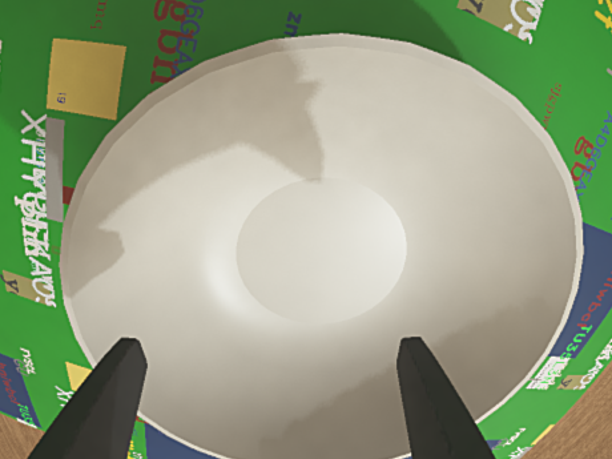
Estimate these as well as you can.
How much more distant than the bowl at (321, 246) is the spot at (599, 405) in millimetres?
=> about 1704 millimeters
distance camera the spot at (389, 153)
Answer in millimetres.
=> about 142 millimeters
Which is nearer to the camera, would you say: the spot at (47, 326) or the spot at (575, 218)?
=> the spot at (575, 218)
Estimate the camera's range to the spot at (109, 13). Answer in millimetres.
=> about 121 millimeters
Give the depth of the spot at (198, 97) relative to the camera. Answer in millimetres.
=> about 98 millimeters
